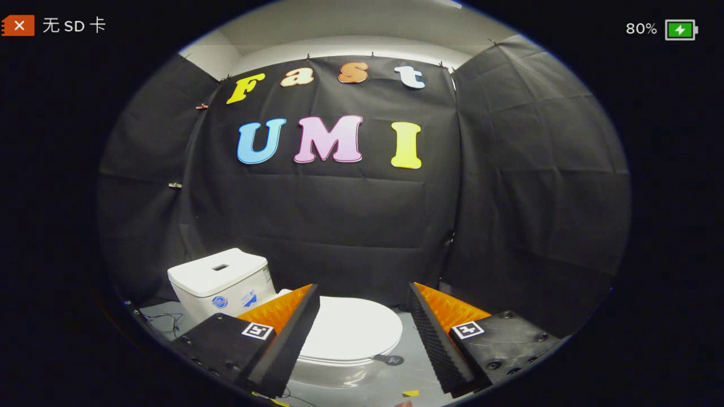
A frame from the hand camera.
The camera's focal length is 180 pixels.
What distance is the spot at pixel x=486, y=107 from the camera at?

Its depth is about 69 cm.

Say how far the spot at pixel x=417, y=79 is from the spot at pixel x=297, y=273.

Best guess: 165 cm.

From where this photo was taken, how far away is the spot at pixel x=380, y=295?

Looks like 102 cm.

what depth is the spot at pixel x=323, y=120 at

Looks like 90 cm.

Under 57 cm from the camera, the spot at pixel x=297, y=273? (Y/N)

N

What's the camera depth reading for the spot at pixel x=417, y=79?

Looks like 91 cm.

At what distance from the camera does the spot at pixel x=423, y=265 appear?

Roughly 101 cm from the viewpoint.

